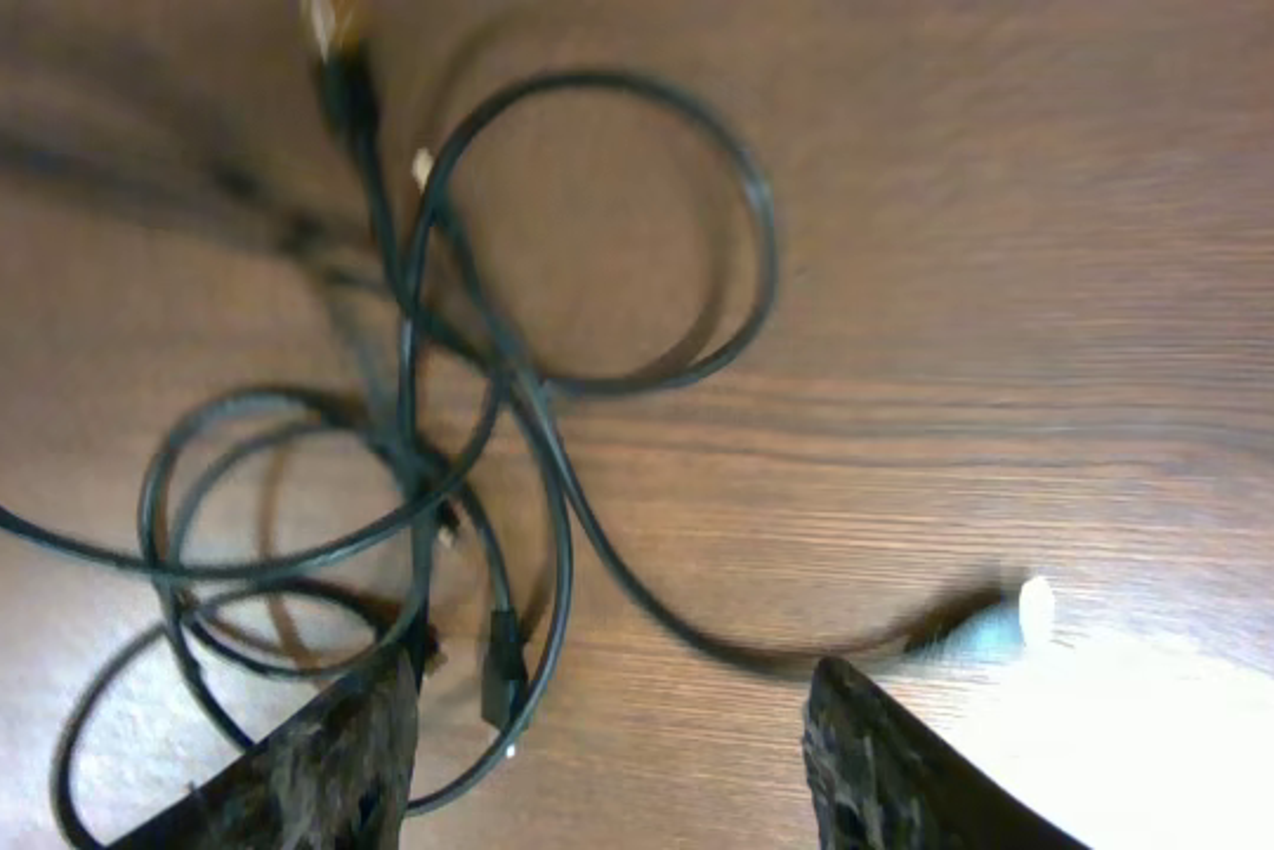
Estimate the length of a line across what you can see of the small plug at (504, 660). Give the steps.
Real size: about 4.6 cm
Opposite edges: (504, 610), (504, 728)
Apparent size = 728 - 610 = 118 px
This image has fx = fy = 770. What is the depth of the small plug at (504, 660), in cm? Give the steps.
Depth = focal length * real size / apparent size = 770 * 4.6 / 118 = 30.0 cm
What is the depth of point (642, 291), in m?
0.27
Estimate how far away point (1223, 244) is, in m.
0.23
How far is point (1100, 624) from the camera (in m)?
0.25
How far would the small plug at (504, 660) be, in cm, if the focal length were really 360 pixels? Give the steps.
Depth = focal length * real size / apparent size = 360 * 4.6 / 118 = 14.0 cm
